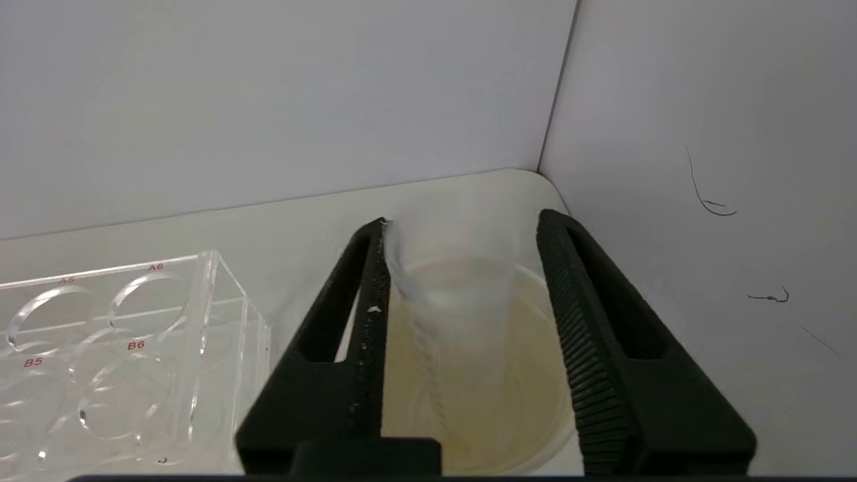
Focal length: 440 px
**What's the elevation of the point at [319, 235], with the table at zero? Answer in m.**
0.000 meters

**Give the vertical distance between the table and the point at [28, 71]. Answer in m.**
0.110 meters

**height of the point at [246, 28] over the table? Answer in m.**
0.119 meters

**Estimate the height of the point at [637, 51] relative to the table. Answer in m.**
0.121 meters

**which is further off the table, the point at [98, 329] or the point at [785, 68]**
The point at [785, 68]

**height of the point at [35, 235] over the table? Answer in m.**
0.000 meters

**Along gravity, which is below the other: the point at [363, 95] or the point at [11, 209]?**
The point at [11, 209]

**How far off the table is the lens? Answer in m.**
0.226 meters

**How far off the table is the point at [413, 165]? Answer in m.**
0.016 meters

